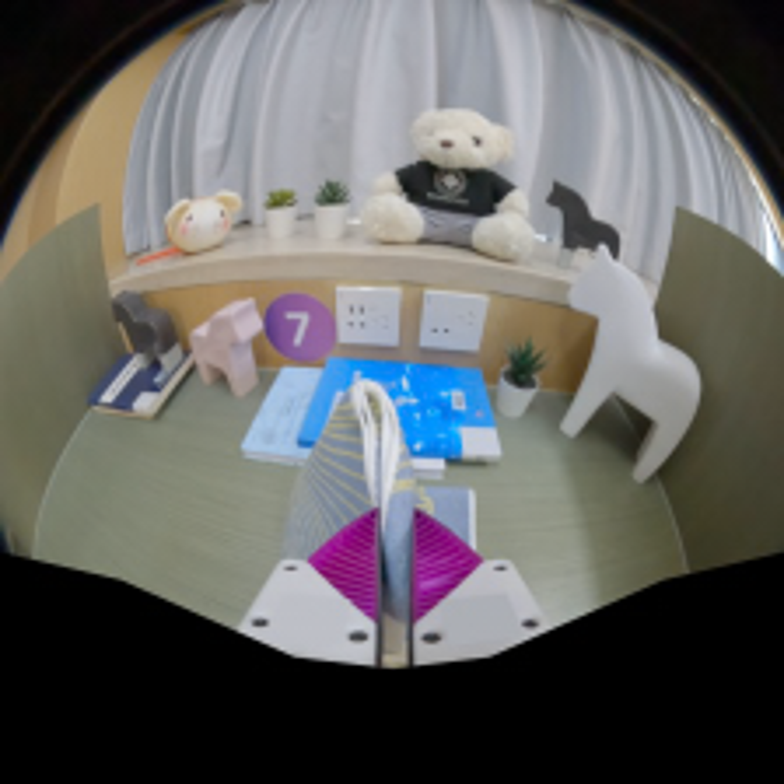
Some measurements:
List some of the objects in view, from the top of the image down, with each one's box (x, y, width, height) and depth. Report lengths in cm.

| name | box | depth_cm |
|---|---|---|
| white teddy bear | [360, 108, 176, 154] | 36.8 |
| small potted succulent | [315, 182, 35, 56] | 40.1 |
| black horse figurine | [546, 182, 74, 77] | 36.8 |
| small potted succulent | [266, 189, 32, 49] | 43.9 |
| plush animal head toy | [164, 189, 78, 63] | 37.9 |
| white horse figurine | [560, 245, 140, 238] | 28.5 |
| white wall socket | [336, 287, 66, 59] | 41.4 |
| white wall socket | [420, 290, 70, 64] | 41.3 |
| black horse figurine | [112, 290, 66, 70] | 36.9 |
| purple round sign | [266, 294, 70, 66] | 44.0 |
| pink horse figurine | [189, 298, 73, 98] | 37.2 |
| small potted succulent | [497, 340, 49, 76] | 42.8 |
| blue book | [298, 357, 202, 105] | 39.1 |
| light blue booklet | [242, 368, 80, 98] | 36.8 |

